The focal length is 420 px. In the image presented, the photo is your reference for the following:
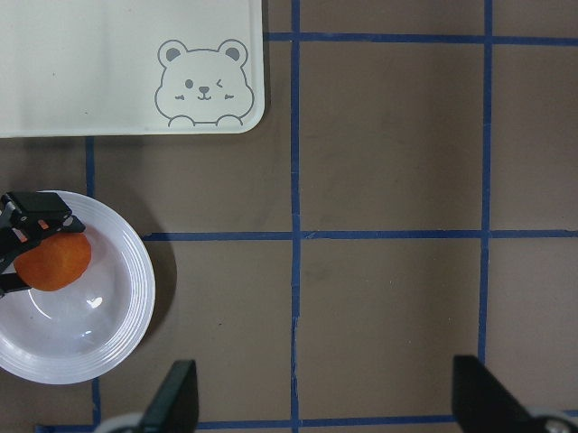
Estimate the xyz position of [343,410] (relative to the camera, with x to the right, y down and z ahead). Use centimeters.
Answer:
(6.3, 25.2, 53.3)

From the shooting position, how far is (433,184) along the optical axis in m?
0.522

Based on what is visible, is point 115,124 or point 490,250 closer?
point 115,124

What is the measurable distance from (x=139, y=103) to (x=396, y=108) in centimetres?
30.8

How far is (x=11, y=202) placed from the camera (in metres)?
0.370

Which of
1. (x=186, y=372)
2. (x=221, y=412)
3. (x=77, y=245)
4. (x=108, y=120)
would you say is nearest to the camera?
(x=186, y=372)

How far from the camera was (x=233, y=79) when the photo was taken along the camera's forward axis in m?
0.497

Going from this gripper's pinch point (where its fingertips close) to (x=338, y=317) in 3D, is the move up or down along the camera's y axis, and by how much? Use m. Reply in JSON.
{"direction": "down", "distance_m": 0.071}

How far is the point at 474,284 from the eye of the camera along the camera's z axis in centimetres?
53.3

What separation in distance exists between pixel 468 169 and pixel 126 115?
0.421 metres

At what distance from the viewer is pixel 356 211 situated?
1.701ft

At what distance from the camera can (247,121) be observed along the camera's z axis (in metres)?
0.501

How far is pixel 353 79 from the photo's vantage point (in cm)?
50.8

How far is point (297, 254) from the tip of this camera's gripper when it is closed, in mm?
358

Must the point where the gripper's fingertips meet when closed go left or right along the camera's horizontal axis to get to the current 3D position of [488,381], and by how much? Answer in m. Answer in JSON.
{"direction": "right", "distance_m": 0.047}

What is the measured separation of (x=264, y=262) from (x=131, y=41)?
0.306 meters

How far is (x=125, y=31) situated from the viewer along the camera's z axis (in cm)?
48.6

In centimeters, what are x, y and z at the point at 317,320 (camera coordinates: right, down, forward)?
(2.9, 13.5, 52.4)

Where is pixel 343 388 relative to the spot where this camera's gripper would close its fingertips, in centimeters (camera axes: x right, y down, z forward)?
(5.2, 16.3, 37.1)

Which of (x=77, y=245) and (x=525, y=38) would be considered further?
(x=525, y=38)

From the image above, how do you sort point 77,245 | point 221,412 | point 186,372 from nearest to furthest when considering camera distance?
point 186,372, point 77,245, point 221,412

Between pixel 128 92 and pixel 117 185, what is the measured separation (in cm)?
11.1

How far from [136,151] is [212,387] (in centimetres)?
30.6

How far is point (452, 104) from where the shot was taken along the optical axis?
51.7cm

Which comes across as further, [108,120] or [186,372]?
[108,120]

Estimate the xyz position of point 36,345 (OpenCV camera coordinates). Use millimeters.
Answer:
(-302, 155, 486)

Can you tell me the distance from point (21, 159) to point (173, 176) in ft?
0.589
